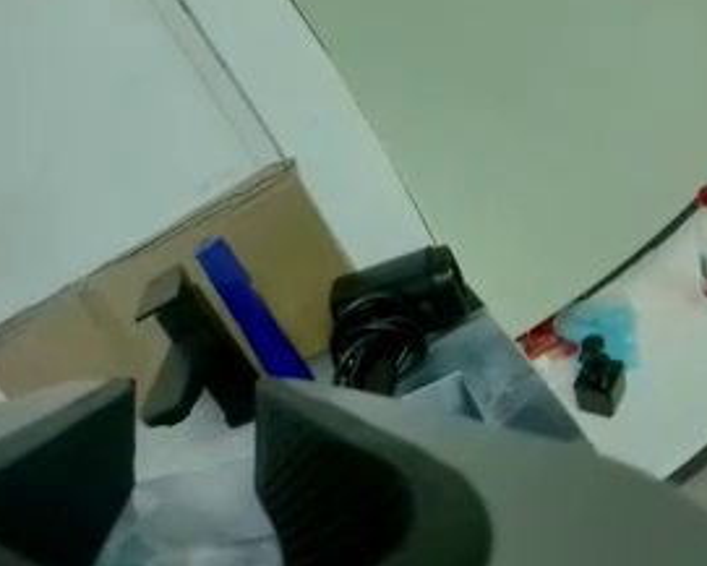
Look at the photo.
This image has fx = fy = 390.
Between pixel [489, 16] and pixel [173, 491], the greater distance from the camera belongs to pixel [489, 16].
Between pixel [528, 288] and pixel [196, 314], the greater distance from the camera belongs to pixel [528, 288].
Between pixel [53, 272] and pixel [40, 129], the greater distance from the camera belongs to pixel [53, 272].
